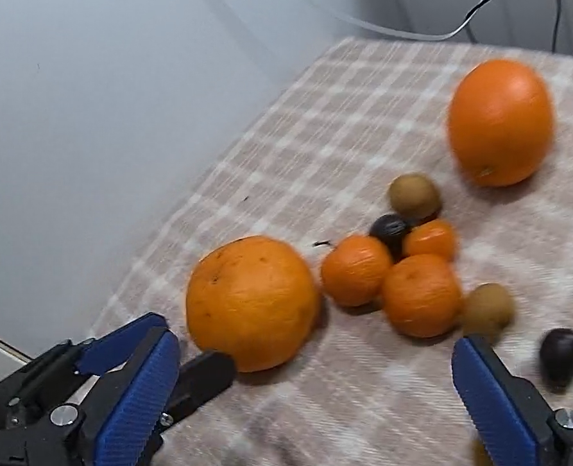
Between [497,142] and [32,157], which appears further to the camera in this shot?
[32,157]

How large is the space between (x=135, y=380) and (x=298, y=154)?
0.853ft

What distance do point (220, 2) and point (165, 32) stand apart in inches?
2.47

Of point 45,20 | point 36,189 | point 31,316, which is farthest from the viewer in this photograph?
point 31,316

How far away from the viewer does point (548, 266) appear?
0.165 m

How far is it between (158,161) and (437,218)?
0.248m

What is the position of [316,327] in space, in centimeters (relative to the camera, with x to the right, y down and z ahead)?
(1.6, 5.2, 21.4)

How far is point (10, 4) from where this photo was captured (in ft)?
0.698

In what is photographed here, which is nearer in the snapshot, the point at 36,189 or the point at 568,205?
the point at 568,205

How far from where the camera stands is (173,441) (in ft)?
0.694

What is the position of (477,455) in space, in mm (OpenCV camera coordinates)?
(79, 95, 134)

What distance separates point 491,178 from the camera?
0.182 meters

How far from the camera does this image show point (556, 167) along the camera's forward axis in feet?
0.626

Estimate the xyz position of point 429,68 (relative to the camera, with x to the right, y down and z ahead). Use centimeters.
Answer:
(12.1, -14.2, 30.2)

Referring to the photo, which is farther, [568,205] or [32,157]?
[32,157]

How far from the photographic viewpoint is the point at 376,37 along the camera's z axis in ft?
1.528

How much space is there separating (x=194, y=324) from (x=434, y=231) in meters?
0.134

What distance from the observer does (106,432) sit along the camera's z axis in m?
0.066

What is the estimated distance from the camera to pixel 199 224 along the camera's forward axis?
1.085 ft

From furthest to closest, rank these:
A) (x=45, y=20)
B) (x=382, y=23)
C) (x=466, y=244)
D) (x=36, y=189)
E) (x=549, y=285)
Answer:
(x=382, y=23), (x=36, y=189), (x=45, y=20), (x=466, y=244), (x=549, y=285)

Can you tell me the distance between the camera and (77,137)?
292mm

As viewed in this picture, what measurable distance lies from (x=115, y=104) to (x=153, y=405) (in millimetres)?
286

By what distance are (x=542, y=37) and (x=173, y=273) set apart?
18.63 inches
